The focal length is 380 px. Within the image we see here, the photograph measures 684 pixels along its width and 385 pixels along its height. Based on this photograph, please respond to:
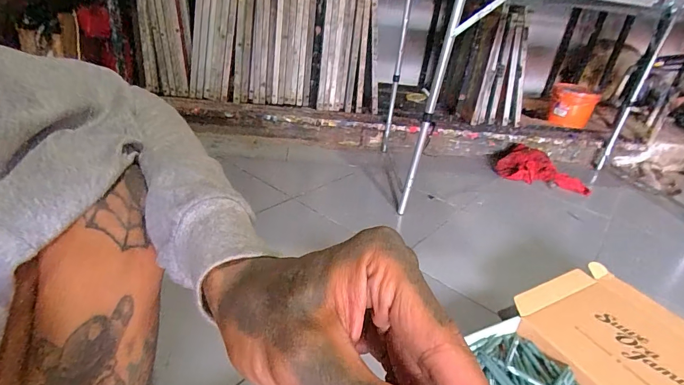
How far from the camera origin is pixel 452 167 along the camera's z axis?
150.0 cm

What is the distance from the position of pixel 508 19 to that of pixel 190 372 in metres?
1.55

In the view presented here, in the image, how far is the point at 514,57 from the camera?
1.51 metres

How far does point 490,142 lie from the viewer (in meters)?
1.62

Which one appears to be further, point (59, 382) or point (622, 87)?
point (622, 87)

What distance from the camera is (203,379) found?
624 mm

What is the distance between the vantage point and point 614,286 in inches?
32.72

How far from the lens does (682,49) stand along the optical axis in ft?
5.74

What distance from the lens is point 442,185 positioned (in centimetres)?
141.3

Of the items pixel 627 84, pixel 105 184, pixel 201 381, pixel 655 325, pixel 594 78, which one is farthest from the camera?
pixel 594 78

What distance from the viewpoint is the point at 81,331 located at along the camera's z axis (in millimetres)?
257

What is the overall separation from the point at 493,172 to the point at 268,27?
1.04 m

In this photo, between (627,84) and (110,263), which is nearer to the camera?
(110,263)

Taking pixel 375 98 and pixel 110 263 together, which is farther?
pixel 375 98

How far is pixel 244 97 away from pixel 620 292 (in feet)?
4.45

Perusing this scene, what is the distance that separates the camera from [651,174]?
1.63 metres

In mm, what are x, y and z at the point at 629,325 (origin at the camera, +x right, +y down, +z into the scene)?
(565, 262, 743)

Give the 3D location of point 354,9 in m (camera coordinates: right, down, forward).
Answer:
(0.046, -0.677, 1.400)

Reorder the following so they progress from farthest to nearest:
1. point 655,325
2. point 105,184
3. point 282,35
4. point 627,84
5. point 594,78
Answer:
point 594,78 → point 627,84 → point 282,35 → point 655,325 → point 105,184

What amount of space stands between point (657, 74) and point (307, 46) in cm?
168.5

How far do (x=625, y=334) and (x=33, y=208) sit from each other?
0.93 meters

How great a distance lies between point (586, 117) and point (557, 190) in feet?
1.91

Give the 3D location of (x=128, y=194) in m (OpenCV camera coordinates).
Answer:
(-0.149, 0.002, 0.263)
